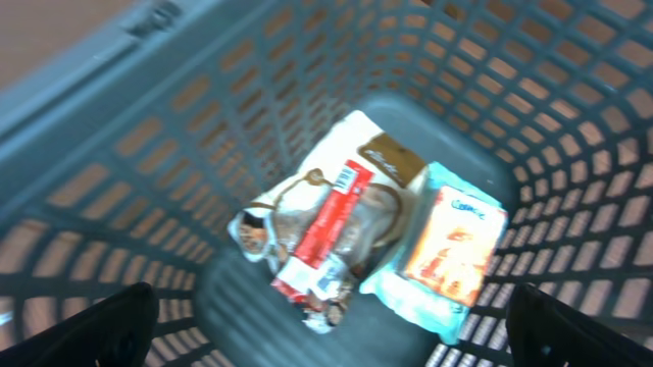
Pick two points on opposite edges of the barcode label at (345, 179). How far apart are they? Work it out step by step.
True size ≈ 3.1 cm
Edge pixels: (339, 192), (351, 168)
Size in pixels = √((351 − 339)² + (192 − 168)²) = 27 px
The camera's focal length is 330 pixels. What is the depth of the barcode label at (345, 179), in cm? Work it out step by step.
Distance from the camera = focal length × true size ÷ size in pixels = 330 × 3.1 ÷ 27 = 37.9 cm
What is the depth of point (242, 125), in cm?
24.5
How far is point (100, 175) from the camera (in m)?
0.166
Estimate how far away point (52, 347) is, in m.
0.063
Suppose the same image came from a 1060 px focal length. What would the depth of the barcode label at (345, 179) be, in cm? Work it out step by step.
Distance from the camera = focal length × true size ÷ size in pixels = 1060 × 3.1 ÷ 27 = 121.7 cm
